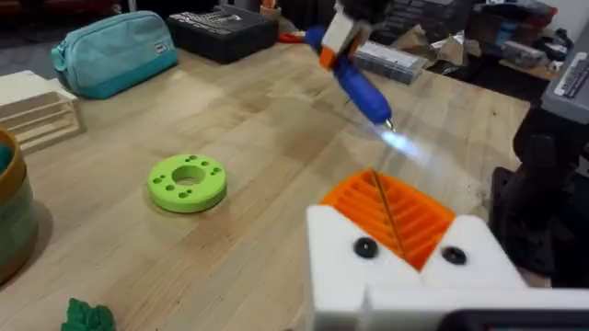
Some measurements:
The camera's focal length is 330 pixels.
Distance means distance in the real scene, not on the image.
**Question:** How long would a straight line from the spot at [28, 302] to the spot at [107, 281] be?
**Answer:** 5.7 cm.

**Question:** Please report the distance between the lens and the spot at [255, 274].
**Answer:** 32.3 cm.

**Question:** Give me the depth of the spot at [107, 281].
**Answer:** 29.5 cm.

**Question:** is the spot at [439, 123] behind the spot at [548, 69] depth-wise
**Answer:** No.

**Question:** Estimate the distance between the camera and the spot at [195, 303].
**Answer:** 29.1 cm.

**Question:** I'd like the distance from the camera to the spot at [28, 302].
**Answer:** 27.1 cm.

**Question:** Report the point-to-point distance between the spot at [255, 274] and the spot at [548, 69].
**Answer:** 167.2 cm.

